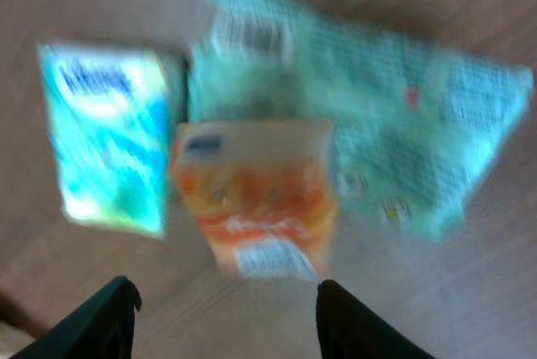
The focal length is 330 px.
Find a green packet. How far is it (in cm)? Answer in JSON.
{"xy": [424, 104], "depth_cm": 11.1}
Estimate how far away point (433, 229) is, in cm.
12.4
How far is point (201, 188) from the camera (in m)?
0.107
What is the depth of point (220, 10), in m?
0.117
